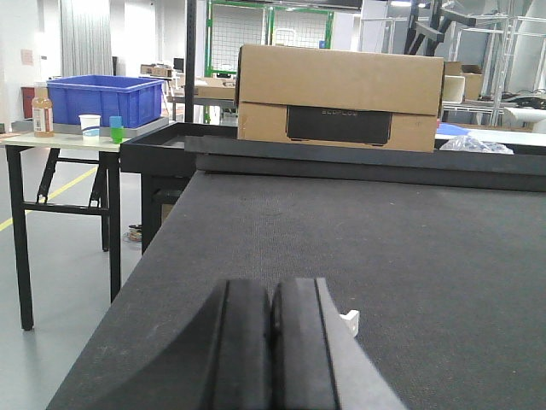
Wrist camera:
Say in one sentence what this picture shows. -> A dark gripper reaches over a black tabletop with a small white object on it, in a workshop-like room with a large cardboard box and a blue crate further back.
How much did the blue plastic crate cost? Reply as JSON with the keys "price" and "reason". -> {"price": null, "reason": "The photo does not show what the crate cost."}
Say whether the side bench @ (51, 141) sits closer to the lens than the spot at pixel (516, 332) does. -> no
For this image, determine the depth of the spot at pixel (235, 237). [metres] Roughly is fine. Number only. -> 0.61
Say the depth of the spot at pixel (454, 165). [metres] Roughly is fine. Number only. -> 1.00
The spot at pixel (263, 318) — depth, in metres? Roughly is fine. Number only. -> 0.09
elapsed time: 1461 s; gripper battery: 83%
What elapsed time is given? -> The elapsed time is 1461 s.
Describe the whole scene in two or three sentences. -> A wide dark table fills the foreground, with dark gripper fingers at the bottom of the view and a small white item near them. Behind it, a large brown cardboard box sits on another black surface, and a side table on the left holds a bottle and small containers near a blue crate. The background has a grey floor with a yellow line, metal shelving and a green-framed mesh structure.
